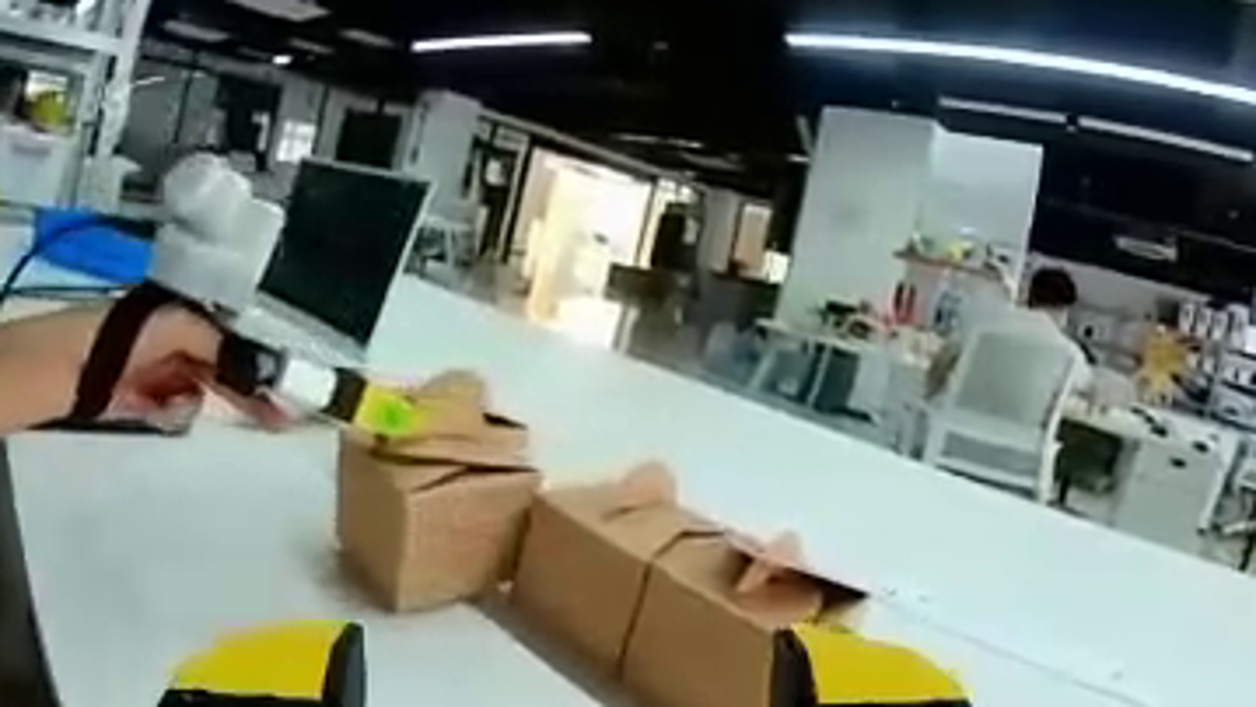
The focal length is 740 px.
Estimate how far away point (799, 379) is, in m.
4.512
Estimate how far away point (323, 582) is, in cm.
41.6
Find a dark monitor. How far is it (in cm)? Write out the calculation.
Location: (351, 215)
Edges: (314, 315), (366, 170)
Size in the image = √((366 - 314)² + (315 - 170)²) = 154 px
Real size ≈ 21.4 cm
Distance from the camera = focal length · real size / size in the image = 740 · 21.4 / 154 = 102.8 cm
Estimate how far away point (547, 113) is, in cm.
530.1
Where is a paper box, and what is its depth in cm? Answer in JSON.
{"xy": [435, 495], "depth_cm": 39.3}
